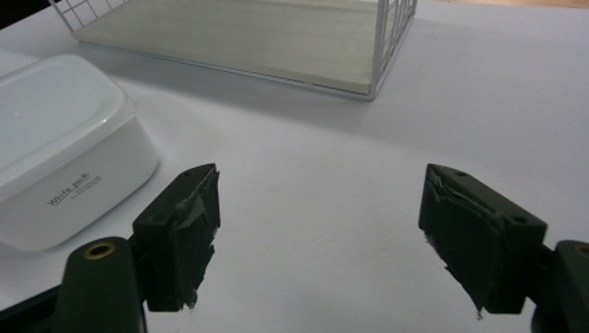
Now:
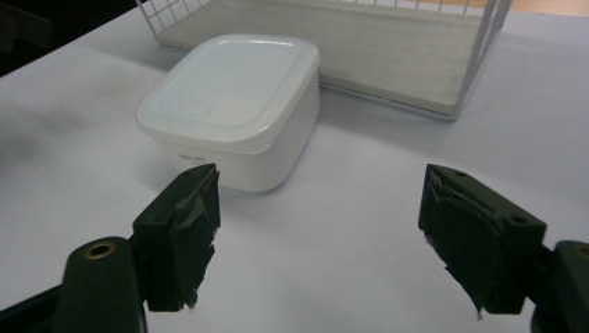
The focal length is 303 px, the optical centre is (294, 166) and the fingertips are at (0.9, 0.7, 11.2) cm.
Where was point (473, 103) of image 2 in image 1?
[390, 82]
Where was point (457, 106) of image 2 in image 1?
[373, 84]
